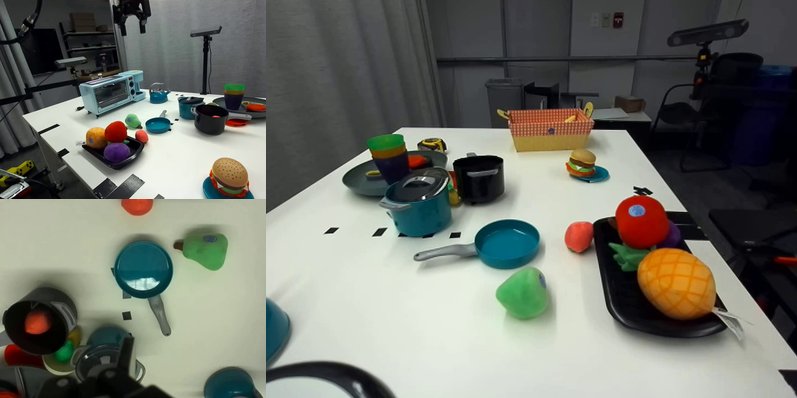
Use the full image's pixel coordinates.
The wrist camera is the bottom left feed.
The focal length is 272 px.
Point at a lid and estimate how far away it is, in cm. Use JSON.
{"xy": [95, 357], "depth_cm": 51.4}
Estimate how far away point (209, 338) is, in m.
0.624
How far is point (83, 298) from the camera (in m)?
0.559
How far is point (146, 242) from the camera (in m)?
0.509
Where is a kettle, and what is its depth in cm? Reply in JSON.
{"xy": [227, 385], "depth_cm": 62.5}
